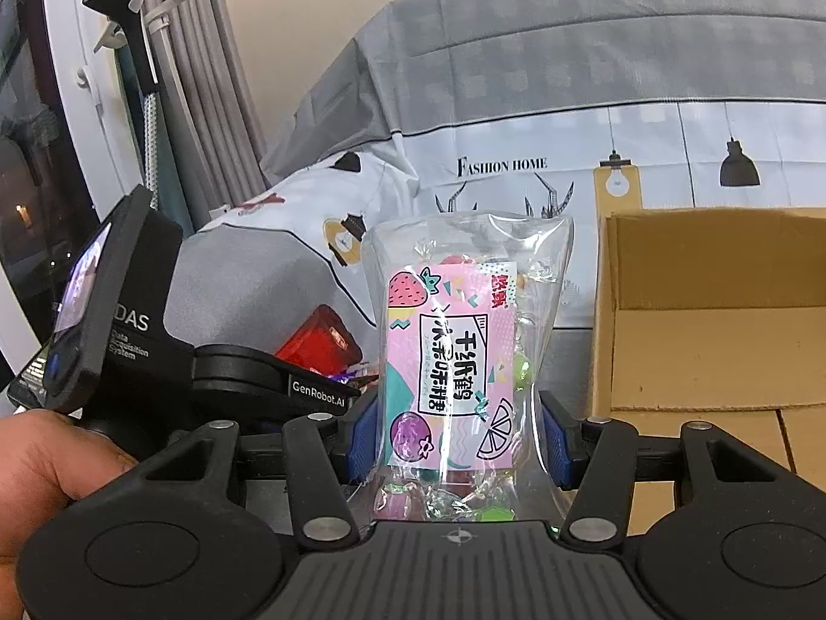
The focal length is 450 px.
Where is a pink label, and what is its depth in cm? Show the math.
Location: (449, 403)
Edge pixels: (449, 264), (451, 469)
Size in pixels = √((451 − 449)² + (469 − 264)²) = 205 px
True size ≈ 5.5 cm
Depth = focal length × true size / size in pixels = 450 × 5.5 / 205 = 12.1 cm
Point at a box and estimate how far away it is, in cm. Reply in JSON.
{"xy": [798, 329], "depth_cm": 33.6}
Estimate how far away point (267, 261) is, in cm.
43.0
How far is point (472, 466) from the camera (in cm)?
11.1
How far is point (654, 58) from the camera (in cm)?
52.6
